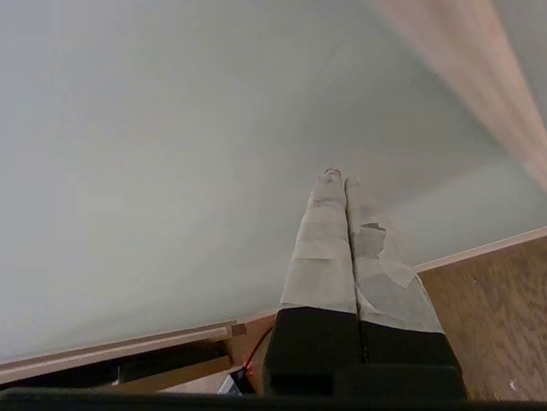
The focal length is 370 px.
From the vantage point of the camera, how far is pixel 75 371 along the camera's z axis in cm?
104.3

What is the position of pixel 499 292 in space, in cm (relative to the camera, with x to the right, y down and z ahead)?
(48.7, 18.7, 73.6)

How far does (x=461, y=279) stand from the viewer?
792mm

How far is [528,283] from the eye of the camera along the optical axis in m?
0.704

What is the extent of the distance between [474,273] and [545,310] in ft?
0.484

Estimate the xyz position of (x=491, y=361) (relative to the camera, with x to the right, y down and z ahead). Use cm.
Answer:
(46.6, 33.2, 73.2)

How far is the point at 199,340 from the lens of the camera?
1.245m

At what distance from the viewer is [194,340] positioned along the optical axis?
117.4 centimetres

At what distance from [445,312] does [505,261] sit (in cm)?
17.6

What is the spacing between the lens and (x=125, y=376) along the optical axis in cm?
108.5

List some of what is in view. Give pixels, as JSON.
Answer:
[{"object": "door", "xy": [141, 142]}]

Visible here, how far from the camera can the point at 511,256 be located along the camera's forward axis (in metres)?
0.730

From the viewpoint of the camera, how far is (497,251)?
749 mm
